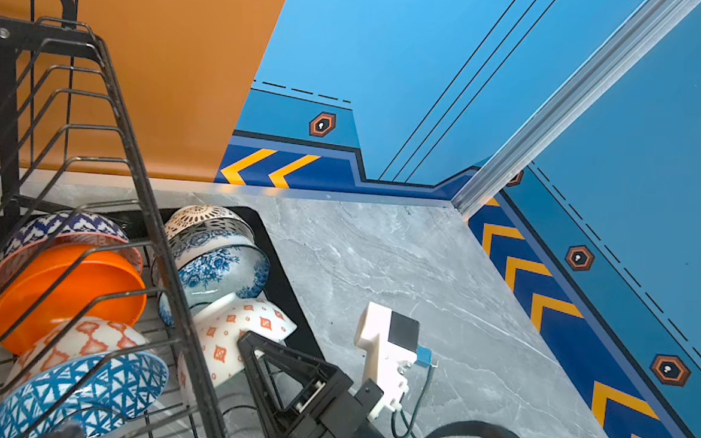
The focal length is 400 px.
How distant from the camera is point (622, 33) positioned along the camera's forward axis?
74.4 centimetres

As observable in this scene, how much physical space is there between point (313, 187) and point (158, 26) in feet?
1.232

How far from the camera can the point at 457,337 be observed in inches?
25.69

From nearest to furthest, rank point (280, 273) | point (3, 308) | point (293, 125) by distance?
point (3, 308) → point (280, 273) → point (293, 125)

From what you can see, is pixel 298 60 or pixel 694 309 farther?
pixel 694 309

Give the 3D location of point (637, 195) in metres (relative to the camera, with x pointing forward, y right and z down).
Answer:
(0.752, 0.463, -0.036)

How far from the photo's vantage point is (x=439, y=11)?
55.2 centimetres

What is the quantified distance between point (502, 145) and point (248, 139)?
54.9 centimetres

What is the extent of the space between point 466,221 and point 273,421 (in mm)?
784

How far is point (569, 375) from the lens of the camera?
816 mm

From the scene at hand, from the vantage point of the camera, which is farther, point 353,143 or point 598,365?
point 598,365

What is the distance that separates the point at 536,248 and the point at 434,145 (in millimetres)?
290

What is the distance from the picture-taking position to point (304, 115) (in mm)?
582

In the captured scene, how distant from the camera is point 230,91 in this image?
0.494 m

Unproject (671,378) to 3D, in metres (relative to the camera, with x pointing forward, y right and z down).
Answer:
(0.715, 0.487, 0.232)

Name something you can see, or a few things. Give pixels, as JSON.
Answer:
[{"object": "plain orange bowl", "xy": [73, 297]}]

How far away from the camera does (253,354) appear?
30.1 centimetres

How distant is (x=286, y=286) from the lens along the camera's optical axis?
0.438 m
